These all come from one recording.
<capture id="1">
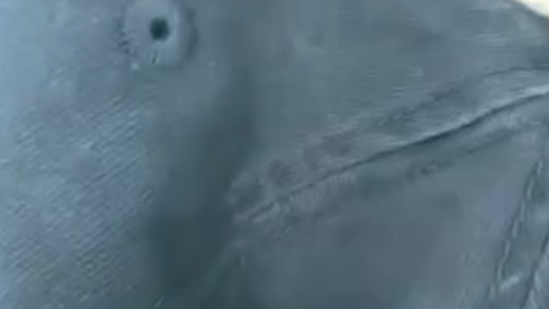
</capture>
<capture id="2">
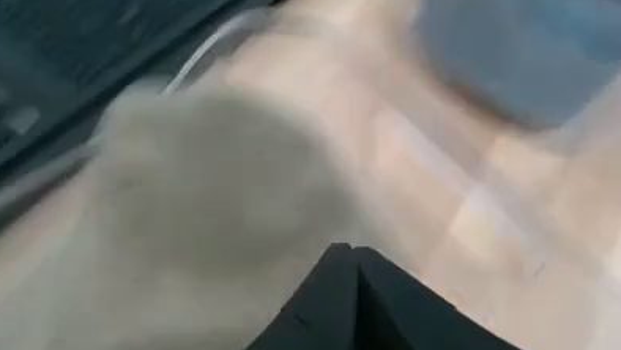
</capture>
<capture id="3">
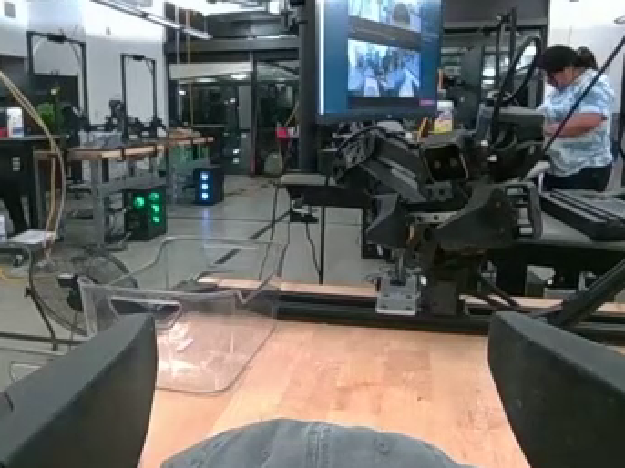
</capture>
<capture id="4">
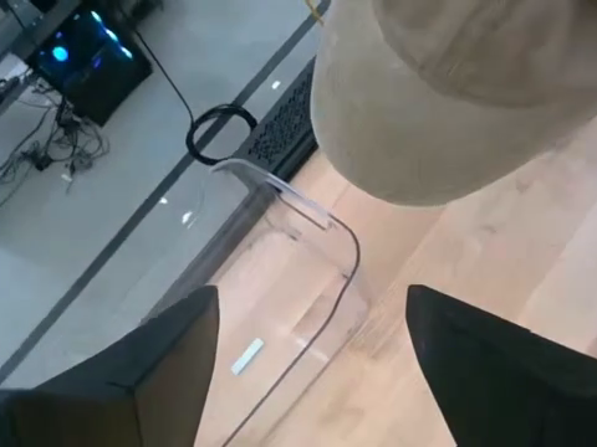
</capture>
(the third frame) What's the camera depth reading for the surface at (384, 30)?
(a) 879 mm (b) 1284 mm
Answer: b
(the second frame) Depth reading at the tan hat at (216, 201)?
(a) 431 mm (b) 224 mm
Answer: b
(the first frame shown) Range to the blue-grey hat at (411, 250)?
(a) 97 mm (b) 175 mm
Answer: a
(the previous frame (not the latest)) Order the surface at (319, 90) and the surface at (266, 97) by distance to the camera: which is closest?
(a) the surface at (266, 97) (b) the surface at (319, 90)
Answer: b
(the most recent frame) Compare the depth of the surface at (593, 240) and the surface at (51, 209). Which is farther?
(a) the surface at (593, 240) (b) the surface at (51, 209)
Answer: b
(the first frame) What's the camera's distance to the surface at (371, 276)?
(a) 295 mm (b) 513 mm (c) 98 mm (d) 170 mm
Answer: c
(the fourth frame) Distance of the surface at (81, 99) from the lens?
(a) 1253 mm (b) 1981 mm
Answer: b
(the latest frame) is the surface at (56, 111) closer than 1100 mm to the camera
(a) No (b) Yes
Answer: a
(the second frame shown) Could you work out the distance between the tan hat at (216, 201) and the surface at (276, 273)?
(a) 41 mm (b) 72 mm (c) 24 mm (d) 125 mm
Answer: a
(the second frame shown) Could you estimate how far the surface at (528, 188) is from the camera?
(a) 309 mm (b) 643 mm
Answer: a
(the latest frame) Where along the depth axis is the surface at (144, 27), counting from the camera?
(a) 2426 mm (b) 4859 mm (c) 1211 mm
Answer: a
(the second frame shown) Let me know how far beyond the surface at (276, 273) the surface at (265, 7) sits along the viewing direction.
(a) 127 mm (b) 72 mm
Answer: b
